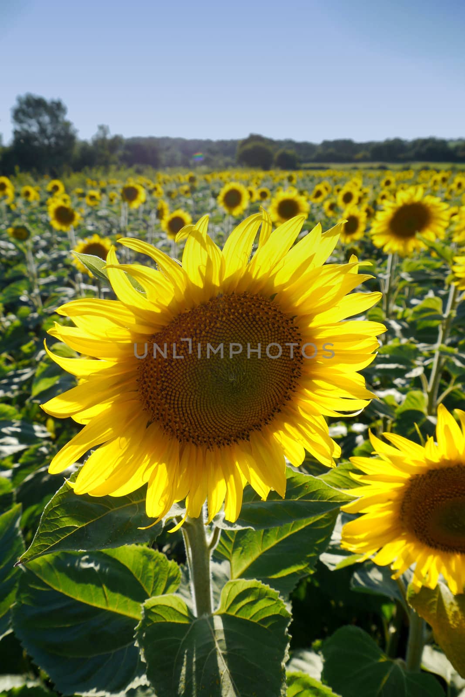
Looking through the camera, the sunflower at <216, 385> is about 0.382 m away.
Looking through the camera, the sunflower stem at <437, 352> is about 0.928 m away.
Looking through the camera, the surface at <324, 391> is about 0.398 m away.
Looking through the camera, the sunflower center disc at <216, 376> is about 0.381 m away.
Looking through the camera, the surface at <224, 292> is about 0.379 m away.
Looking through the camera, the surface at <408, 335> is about 1.119 m away.
